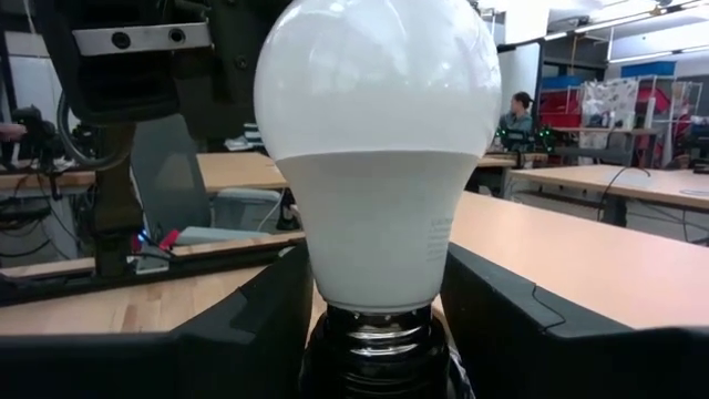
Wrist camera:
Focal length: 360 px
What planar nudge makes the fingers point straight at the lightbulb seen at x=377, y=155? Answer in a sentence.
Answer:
Pointing the fingers straight at the lightbulb seen at x=377, y=155 calls for a shift of 5 mm left and 38 mm up.
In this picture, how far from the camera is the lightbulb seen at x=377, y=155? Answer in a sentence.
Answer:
Looking through the camera, the lightbulb seen at x=377, y=155 is about 72 mm away.
